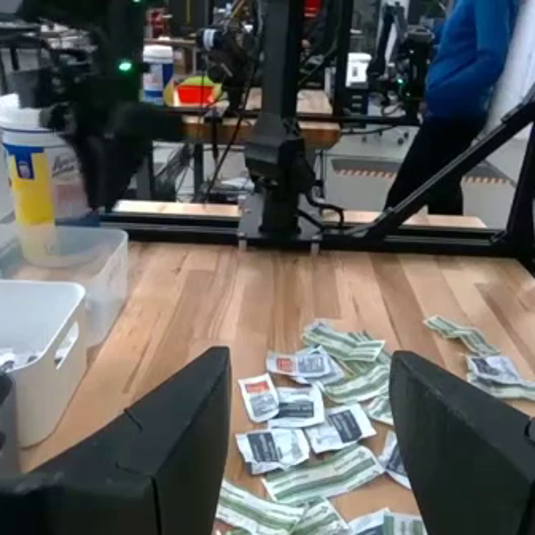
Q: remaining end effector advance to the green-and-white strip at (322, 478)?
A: 0.220 meters.
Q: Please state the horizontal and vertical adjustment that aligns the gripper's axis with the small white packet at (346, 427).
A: 0.050 meters to the right, 0.201 meters down.
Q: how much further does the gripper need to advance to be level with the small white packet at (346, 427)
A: 0.273 meters.
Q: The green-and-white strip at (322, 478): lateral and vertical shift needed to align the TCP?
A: 0.026 meters to the right, 0.209 meters down.
